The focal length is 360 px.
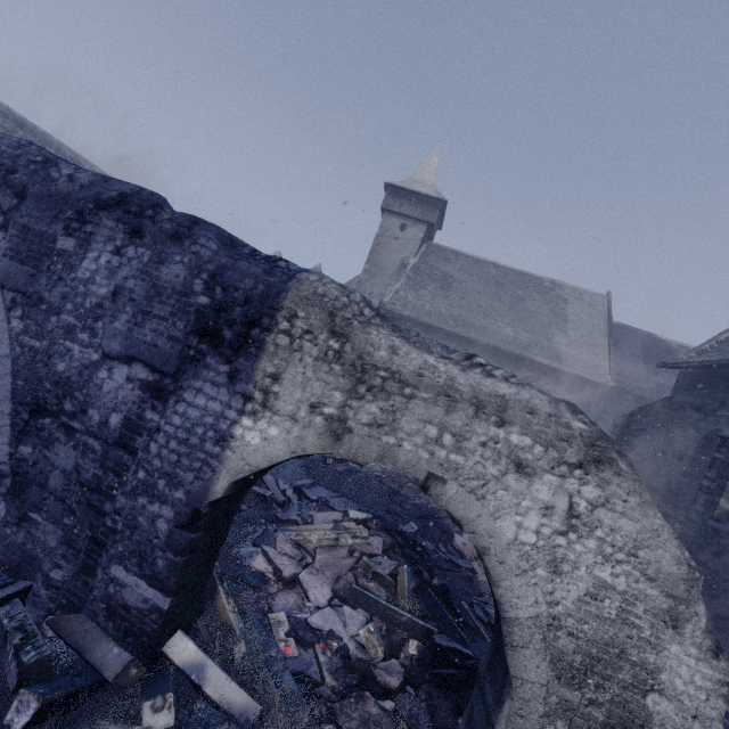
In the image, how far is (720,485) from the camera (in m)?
7.71

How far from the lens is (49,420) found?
12.9ft

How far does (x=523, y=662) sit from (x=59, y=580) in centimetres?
437

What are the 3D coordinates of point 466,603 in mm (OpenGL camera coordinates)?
(1729, -4048, -6184)

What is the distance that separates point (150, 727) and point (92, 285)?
3924mm

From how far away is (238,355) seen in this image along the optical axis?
3420mm

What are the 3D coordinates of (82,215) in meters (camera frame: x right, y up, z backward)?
(-3.05, 1.61, -3.94)

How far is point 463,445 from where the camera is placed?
9.51 feet

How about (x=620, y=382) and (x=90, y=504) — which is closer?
(x=90, y=504)

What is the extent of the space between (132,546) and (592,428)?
4.24m

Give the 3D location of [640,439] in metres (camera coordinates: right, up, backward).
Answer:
(9.16, -2.47, -12.09)

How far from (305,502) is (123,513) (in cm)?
554

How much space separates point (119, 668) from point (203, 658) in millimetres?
806

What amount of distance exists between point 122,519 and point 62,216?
331 centimetres

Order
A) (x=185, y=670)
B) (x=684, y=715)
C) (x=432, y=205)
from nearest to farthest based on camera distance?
1. (x=684, y=715)
2. (x=185, y=670)
3. (x=432, y=205)

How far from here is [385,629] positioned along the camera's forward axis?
5.36 metres

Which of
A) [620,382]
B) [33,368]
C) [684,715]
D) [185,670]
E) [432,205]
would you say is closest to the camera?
[684,715]

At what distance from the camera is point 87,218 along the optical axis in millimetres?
3922

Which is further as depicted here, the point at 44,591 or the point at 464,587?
the point at 464,587

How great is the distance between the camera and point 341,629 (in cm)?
513

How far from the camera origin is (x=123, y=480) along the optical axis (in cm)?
361

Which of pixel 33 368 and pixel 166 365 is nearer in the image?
pixel 166 365

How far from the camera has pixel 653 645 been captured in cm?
249
